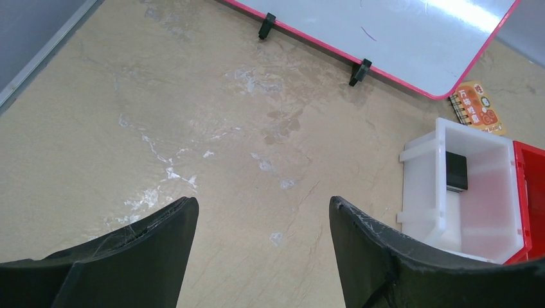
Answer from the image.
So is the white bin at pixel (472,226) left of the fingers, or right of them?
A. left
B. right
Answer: B. right
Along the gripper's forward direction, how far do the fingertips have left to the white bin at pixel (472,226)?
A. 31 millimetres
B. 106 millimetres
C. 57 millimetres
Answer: B. 106 millimetres
